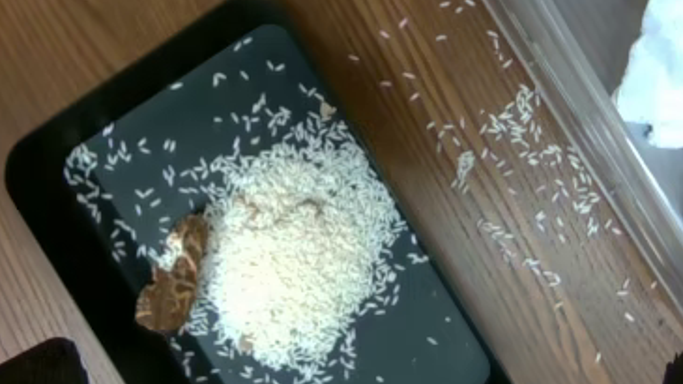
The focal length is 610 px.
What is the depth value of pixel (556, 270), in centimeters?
35
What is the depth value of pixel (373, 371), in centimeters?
37
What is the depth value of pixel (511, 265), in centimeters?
35
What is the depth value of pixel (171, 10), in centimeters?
36
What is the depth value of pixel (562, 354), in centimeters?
35
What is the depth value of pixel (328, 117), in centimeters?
35
